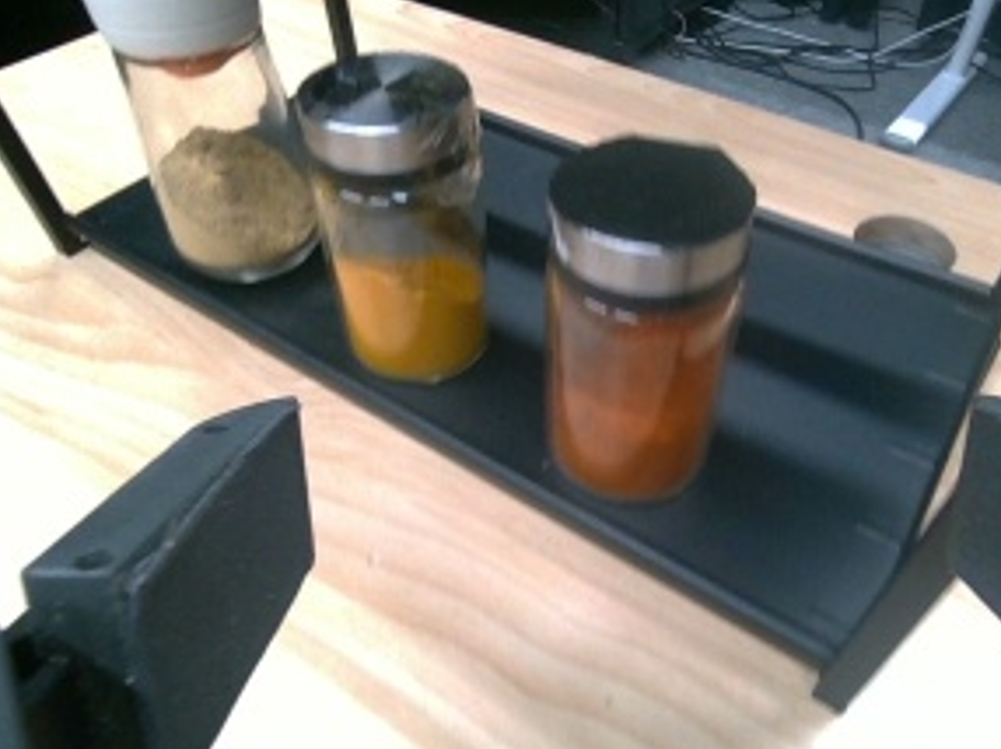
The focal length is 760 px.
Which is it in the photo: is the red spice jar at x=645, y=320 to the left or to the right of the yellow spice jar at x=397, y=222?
Right.
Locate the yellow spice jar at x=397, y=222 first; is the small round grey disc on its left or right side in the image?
Right.
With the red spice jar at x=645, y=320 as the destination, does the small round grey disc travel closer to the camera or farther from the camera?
Closer.
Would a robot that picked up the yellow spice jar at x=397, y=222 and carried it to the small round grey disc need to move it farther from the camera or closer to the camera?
Farther.
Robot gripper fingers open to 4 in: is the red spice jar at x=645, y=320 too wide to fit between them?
No.
